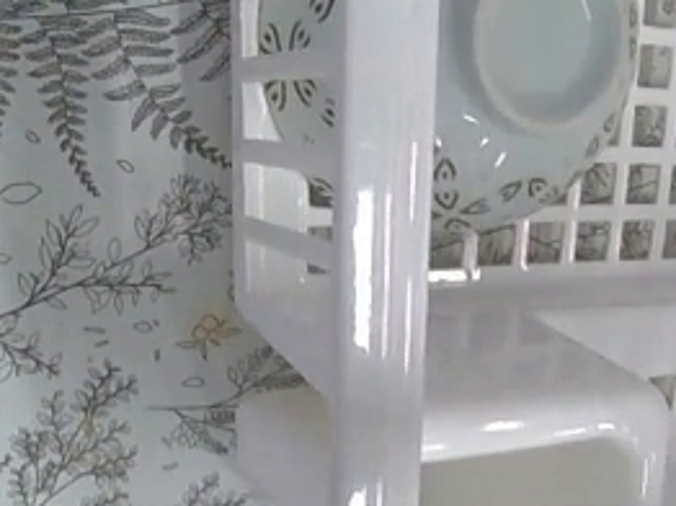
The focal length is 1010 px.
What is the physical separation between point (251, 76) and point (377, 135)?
0.360 ft

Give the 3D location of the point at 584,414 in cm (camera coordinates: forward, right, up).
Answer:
(24.0, 6.1, -3.9)

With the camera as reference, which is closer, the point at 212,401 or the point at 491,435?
the point at 491,435

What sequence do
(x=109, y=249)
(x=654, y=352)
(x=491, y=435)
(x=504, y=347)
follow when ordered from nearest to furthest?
(x=491, y=435) → (x=504, y=347) → (x=109, y=249) → (x=654, y=352)

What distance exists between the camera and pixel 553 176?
0.288 meters

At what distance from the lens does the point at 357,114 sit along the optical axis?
0.161 meters

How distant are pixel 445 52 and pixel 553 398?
0.295 ft

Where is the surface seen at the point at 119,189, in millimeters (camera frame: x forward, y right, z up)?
(294, -61, 17)

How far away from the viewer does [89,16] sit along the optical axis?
0.939 feet

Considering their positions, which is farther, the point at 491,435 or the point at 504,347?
the point at 504,347

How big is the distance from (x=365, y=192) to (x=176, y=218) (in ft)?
0.485

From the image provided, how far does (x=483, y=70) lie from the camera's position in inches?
10.13

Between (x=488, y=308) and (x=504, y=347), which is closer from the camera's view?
(x=504, y=347)

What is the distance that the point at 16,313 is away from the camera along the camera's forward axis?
0.937 ft

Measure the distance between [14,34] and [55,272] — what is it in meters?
0.063

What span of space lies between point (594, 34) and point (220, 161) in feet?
0.367

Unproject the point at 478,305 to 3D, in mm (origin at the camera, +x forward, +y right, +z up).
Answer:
(317, 45, -17)

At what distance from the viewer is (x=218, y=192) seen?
306mm

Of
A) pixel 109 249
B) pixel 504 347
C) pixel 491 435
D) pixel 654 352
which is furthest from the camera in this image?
pixel 654 352

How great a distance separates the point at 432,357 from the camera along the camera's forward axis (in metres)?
0.262

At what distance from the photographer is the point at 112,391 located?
29.9cm

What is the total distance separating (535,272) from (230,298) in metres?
0.105

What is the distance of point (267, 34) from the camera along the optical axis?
0.255 meters
